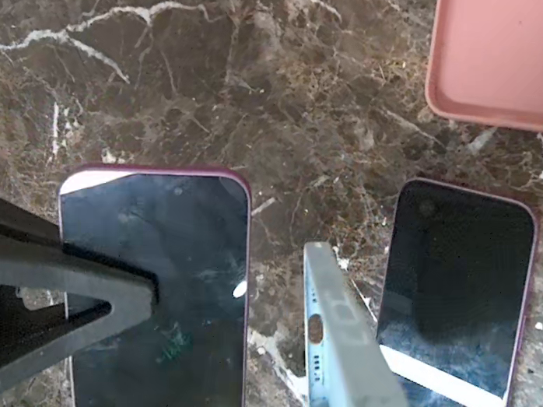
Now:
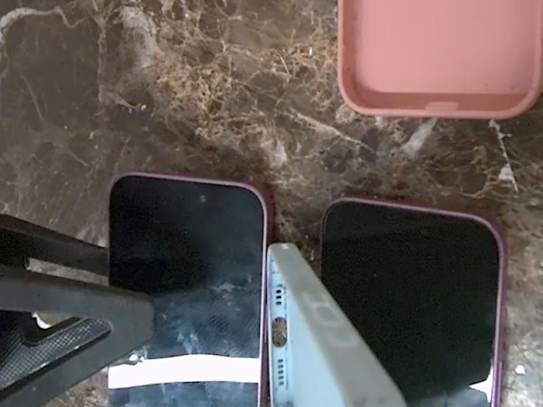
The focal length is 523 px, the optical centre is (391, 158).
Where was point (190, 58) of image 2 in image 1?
[305, 58]
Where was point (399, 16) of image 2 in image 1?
[477, 47]
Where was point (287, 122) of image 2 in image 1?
[378, 116]
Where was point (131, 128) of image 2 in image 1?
[249, 106]
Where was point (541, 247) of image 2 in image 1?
out of view
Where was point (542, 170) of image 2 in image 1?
out of view
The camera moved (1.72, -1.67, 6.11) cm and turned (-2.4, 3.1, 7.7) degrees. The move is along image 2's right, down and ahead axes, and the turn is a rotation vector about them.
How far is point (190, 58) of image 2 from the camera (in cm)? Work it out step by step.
Same point in image 1: (305, 58)
Lens distortion: small, but non-square pixels can throw off triangulation
Estimated depth ≈ 23.6 cm
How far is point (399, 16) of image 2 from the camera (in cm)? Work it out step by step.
Same point in image 1: (477, 47)
Lens distortion: small, but non-square pixels can throw off triangulation
Estimated depth ≈ 19.0 cm
